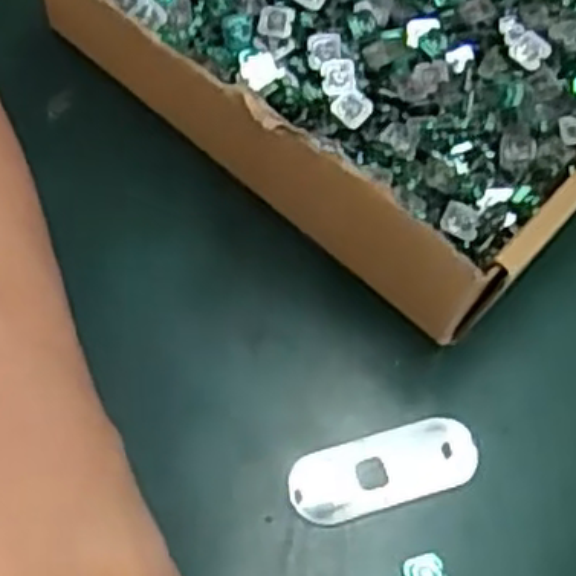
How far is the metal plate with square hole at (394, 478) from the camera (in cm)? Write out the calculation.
Edges: (289, 500), (476, 443)
Physical span: about 5.1 cm
Span in pixels = sqrt((476 - 289)^2 + (500 - 443)^2) = 195 px
Focal length: about 970 px
Depth = focal length * physical span / span in pixels = 970 * 5.1 / 195 = 25.4 cm
